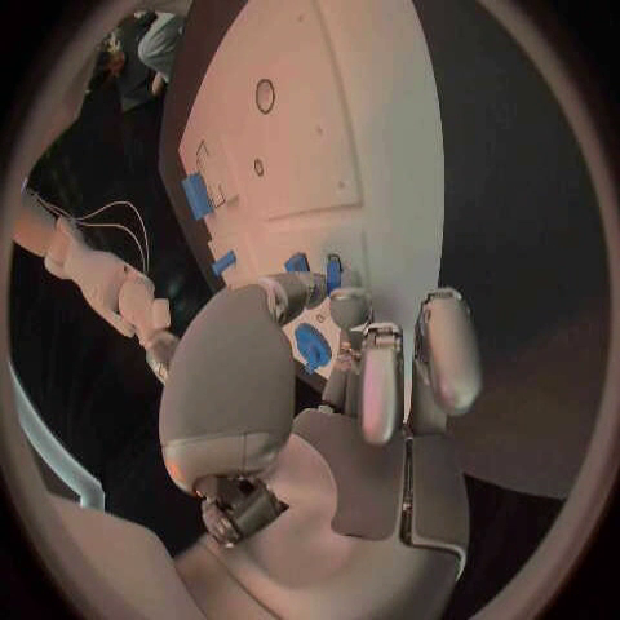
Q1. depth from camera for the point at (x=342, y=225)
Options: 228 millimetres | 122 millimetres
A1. 122 millimetres

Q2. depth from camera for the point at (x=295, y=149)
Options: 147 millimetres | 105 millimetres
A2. 105 millimetres

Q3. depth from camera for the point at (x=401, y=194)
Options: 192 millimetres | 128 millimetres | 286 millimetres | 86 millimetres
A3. 86 millimetres

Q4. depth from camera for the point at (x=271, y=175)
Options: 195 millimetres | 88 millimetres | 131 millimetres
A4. 131 millimetres

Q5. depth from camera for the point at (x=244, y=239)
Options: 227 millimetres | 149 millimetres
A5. 227 millimetres

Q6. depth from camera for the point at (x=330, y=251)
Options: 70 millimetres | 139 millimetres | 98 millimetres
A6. 139 millimetres

